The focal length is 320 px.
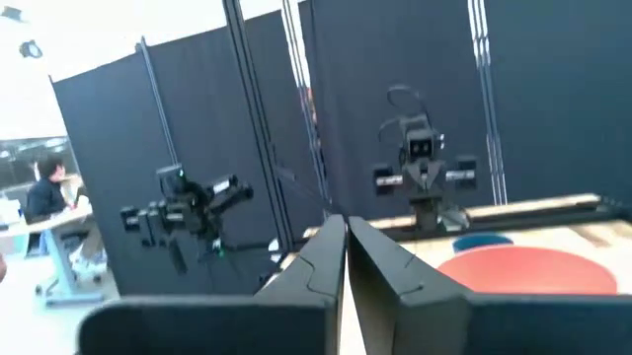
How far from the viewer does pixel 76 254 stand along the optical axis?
9.867 feet

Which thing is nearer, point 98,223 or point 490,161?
point 490,161

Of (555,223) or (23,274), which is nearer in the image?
(555,223)

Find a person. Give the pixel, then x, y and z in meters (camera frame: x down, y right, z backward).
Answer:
(49,198), at (0.183, -2.411, -2.880)

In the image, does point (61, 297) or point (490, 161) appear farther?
point (61, 297)

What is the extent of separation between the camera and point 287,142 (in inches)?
73.18

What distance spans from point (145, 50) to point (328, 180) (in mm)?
1300

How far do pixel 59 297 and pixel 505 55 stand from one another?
4.04 metres

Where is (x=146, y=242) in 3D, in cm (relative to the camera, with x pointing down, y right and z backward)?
(17.2, -45.6, -86.1)

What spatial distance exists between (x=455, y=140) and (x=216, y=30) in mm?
1365

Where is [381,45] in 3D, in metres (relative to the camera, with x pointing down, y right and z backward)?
(-0.662, 0.328, -1.596)

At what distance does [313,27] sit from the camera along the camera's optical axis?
66.24 inches

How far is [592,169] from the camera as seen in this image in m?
1.41

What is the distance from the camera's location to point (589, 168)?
4.624 feet

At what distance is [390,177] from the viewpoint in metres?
0.61

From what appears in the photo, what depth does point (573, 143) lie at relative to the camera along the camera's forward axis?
140.7 centimetres

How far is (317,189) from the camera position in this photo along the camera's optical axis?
6.055 feet

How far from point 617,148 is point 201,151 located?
6.626ft
